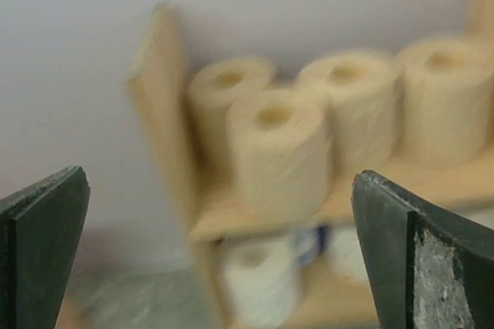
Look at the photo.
lateral correction for the tan paper towel roll at (x=356, y=82): Right by 0.132 m
depth at the tan paper towel roll at (x=356, y=82): 0.488 m
